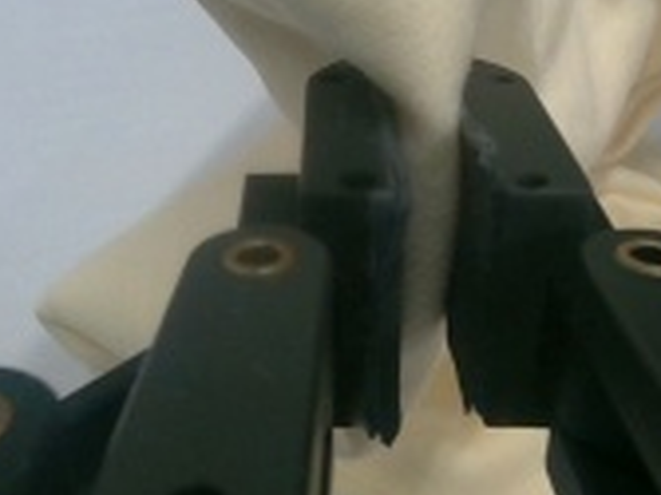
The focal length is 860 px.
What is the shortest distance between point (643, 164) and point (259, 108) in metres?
0.104

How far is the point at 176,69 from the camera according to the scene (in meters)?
0.235

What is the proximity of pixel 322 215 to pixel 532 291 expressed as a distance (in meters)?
0.022

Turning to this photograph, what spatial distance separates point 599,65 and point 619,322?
10.1 centimetres

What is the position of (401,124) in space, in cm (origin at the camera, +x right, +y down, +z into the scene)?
(0.8, -1.4, 10.0)

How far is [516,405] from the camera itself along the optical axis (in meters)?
0.092

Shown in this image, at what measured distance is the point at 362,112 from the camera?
9.6 cm

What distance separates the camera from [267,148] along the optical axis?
0.740ft

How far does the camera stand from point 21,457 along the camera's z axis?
0.201ft

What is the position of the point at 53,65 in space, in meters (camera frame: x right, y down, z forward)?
(-0.074, -0.049, 0.230)

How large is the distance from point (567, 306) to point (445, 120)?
0.093ft

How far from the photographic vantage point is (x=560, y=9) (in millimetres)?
148

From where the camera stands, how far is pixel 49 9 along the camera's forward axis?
0.784ft

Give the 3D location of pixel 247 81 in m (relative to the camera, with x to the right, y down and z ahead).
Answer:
(-0.023, -0.046, 0.236)

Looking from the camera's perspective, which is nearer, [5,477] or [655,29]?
[5,477]

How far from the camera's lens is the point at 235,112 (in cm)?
23.0

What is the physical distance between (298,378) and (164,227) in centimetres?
14.7

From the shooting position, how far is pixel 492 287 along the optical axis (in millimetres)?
86
